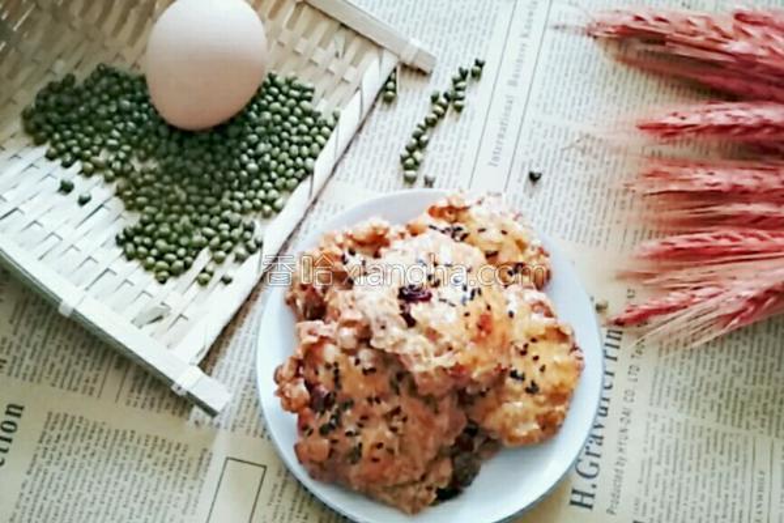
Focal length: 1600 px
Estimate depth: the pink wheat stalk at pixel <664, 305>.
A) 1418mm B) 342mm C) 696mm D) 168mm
C
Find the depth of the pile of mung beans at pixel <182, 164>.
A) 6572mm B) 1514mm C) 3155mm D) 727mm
D
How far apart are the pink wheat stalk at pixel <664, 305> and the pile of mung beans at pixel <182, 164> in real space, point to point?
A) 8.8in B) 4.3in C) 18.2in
A
